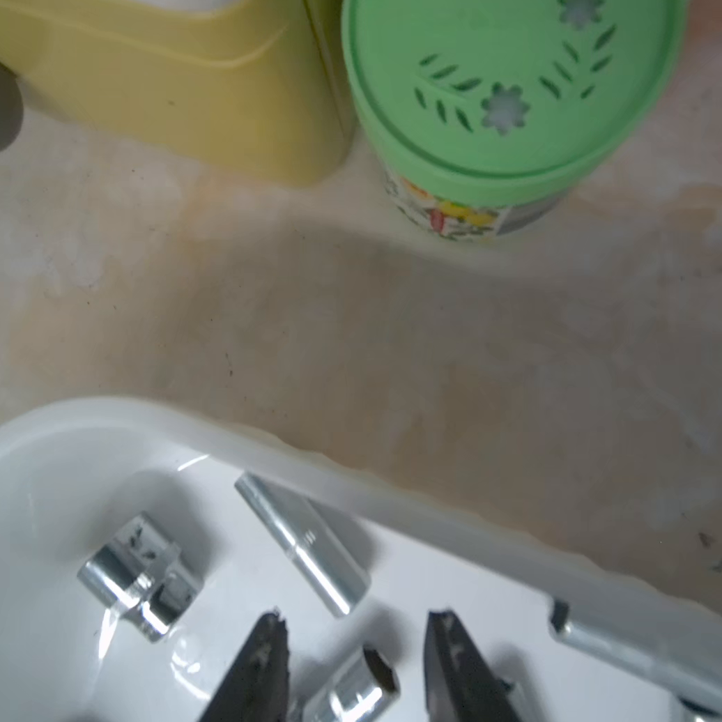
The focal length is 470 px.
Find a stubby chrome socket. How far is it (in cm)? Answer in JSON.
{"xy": [138, 578], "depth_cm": 13.9}
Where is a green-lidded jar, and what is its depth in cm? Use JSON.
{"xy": [505, 63], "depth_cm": 9.3}
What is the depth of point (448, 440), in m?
0.143
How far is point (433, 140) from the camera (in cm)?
9.5
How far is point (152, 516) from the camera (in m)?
0.152
